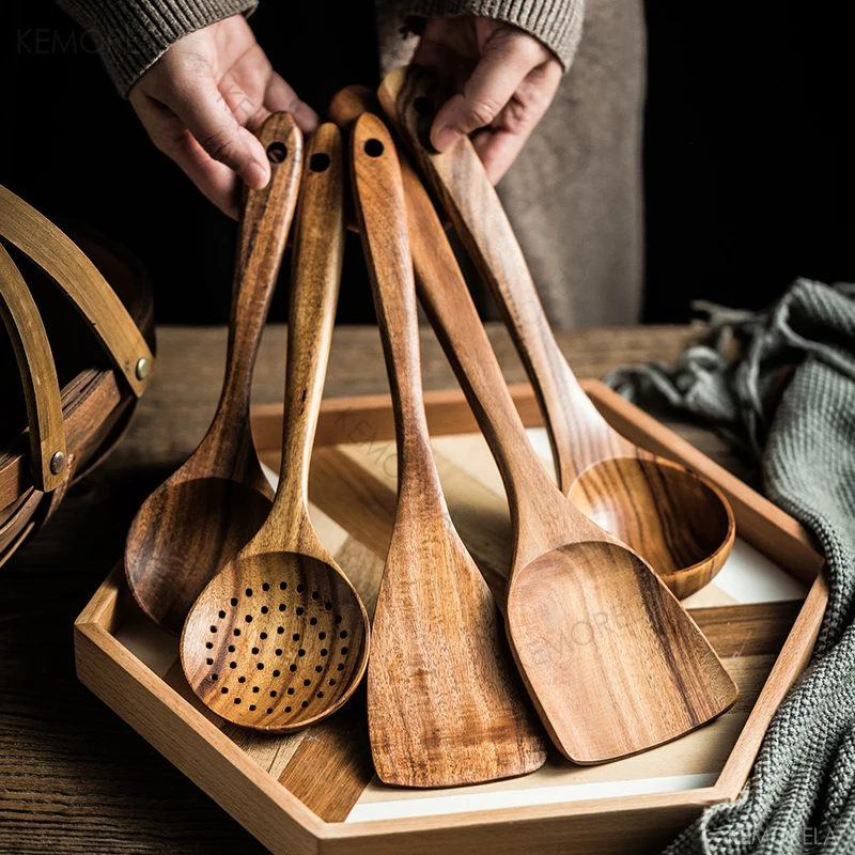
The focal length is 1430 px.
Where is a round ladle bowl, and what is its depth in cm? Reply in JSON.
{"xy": [661, 516], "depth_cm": 71.1}
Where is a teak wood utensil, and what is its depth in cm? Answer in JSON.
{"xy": [425, 562], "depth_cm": 63.9}
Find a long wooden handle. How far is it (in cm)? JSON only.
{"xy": [500, 268], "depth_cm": 71.9}
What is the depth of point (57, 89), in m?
0.902
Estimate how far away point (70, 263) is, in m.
0.647
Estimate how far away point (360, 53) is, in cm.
90.2
